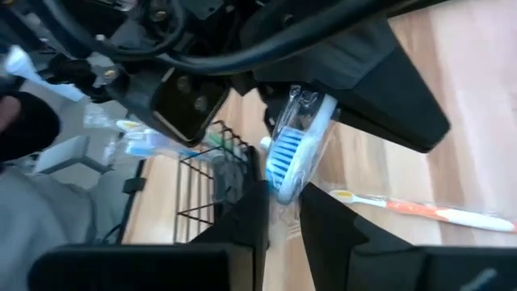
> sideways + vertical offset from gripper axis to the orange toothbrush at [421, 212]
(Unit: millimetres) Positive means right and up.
167, -111
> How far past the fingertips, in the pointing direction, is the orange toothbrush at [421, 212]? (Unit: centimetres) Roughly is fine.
15
